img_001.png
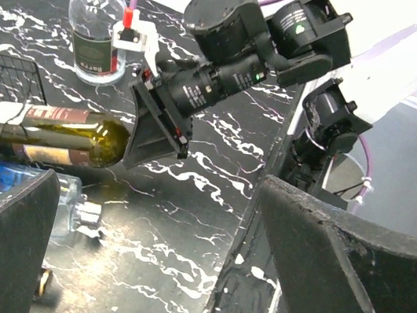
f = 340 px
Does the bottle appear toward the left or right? Left
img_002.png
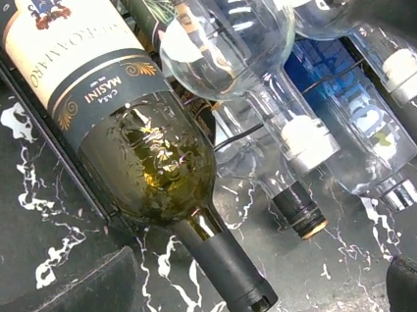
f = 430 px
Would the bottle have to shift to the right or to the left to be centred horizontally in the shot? Right
